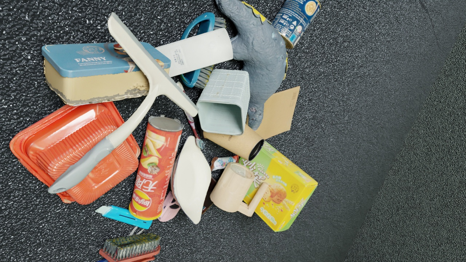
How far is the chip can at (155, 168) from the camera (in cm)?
68.1
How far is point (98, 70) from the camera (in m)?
0.466
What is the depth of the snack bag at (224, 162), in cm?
88.6
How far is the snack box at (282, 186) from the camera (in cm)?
90.5
